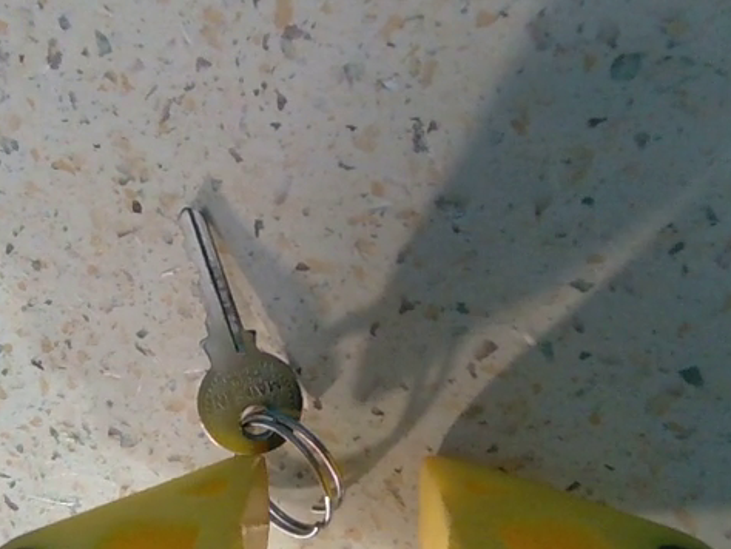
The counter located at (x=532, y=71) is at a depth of 3 inches.
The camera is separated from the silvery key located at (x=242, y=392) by 4 inches.
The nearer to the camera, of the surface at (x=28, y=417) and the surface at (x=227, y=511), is the surface at (x=227, y=511).
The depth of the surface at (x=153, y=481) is 4 inches.
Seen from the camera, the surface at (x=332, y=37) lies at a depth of 3 inches.
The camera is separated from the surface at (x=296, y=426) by 4 inches.
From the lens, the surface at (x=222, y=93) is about 3 inches away.
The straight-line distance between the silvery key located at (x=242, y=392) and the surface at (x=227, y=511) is 1 inch.
